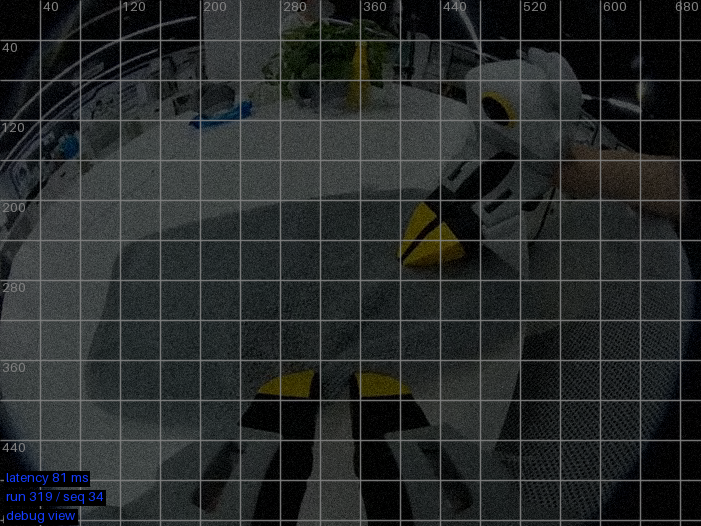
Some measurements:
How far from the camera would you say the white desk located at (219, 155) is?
32.1 centimeters
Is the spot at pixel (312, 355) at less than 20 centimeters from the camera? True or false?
true
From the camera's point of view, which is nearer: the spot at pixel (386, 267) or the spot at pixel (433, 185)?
the spot at pixel (386, 267)
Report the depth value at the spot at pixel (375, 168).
30.0 centimeters
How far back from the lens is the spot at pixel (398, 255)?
18.2 centimeters
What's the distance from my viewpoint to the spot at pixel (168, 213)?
22.3 centimeters
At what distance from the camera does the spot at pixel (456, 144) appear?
42.8 centimeters
